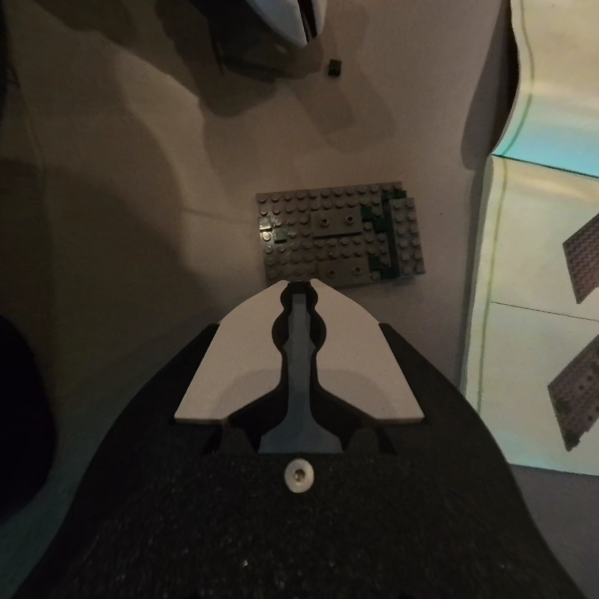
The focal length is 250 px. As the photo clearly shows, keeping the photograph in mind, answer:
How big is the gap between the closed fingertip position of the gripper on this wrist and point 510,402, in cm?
15.4

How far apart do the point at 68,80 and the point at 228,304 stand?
0.174 m

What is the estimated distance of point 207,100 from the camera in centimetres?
16.3

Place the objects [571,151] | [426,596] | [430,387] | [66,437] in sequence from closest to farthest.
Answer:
[426,596], [430,387], [66,437], [571,151]

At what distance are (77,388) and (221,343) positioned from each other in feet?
0.407

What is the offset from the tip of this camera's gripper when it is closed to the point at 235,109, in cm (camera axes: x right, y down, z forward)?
(-4.2, -11.6, 2.0)

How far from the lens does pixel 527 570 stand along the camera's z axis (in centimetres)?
3.9

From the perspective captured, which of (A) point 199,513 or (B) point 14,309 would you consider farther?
(B) point 14,309

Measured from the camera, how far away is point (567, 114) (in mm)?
159

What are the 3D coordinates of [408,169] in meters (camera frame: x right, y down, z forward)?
(0.073, -0.088, 0.170)

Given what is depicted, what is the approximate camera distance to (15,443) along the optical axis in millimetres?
129

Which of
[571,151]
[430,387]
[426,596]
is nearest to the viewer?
[426,596]

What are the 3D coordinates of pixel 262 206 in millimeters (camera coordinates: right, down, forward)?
(-24, -58, 159)

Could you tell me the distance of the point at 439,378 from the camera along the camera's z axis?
0.242 ft

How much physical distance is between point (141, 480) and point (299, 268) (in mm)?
122

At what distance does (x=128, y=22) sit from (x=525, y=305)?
318 millimetres

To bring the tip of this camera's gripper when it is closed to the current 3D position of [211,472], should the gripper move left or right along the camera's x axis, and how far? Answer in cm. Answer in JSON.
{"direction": "left", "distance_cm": 1.8}

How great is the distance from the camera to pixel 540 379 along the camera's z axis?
16.3cm

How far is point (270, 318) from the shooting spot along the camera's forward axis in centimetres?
9.8

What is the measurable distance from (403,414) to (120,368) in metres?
0.157

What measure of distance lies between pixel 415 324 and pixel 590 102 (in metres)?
0.178

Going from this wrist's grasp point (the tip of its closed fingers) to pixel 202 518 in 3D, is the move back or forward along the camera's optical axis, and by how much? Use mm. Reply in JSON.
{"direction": "back", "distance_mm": 100}

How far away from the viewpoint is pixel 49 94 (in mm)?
156

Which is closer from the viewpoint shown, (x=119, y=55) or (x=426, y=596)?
(x=426, y=596)

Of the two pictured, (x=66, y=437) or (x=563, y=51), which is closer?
(x=66, y=437)

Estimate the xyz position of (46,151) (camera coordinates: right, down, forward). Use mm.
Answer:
(-155, -91, 154)

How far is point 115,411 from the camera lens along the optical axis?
0.147 metres
